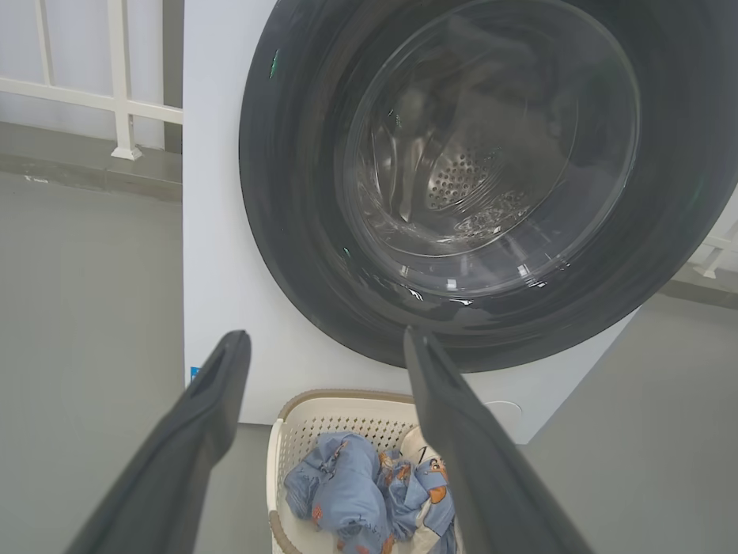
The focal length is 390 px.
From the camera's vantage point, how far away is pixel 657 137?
386mm

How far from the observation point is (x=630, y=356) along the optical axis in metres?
1.072

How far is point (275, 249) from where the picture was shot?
1.256 feet

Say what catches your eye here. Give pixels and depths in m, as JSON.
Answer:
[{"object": "basket", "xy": [316, 410], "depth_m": 0.523}, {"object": "door", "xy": [298, 232], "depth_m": 0.385}]

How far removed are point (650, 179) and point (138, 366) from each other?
0.734m

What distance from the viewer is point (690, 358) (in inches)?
45.04

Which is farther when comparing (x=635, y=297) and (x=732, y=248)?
(x=732, y=248)

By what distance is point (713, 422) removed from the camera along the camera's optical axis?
925 mm

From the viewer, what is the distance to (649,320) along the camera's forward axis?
4.156 feet

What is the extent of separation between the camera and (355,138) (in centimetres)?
37.8

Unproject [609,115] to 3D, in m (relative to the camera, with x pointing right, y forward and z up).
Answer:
(0.237, 0.392, 0.159)

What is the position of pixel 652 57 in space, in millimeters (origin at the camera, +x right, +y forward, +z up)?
(247, 344, 192)

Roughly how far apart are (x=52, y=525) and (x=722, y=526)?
3.335 ft

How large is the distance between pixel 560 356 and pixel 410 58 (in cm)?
44.8

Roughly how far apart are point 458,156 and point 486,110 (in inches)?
2.10

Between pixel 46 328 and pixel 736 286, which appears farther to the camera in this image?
pixel 736 286

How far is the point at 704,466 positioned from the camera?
79.7 centimetres

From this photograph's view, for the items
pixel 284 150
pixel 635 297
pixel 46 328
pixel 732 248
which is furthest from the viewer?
pixel 732 248
